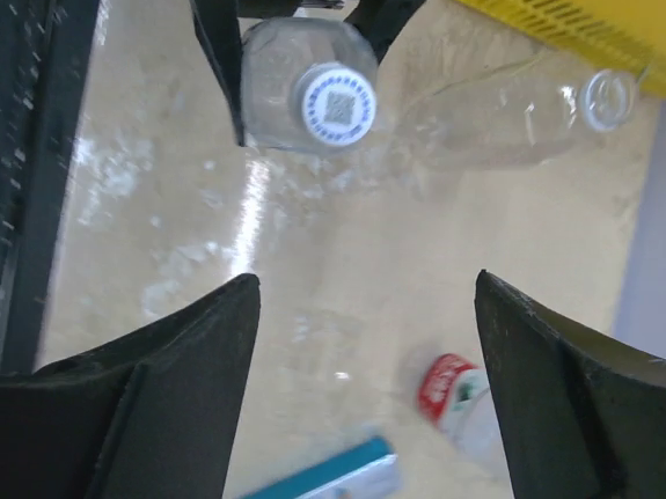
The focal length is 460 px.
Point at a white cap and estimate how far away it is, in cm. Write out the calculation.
Pixel: (336, 96)
Edges: (333, 62), (343, 146)
Span in pixels = √((343 - 333)² + (146 - 62)²) = 85 px
Real span ≈ 3.2 cm
Distance = focal length · real span / span in pixels = 460 · 3.2 / 85 = 17.3 cm
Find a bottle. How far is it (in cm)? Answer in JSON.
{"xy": [308, 100], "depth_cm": 17.7}
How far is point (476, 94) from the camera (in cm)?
38.1
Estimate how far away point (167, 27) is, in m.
0.398
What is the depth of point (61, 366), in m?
0.076
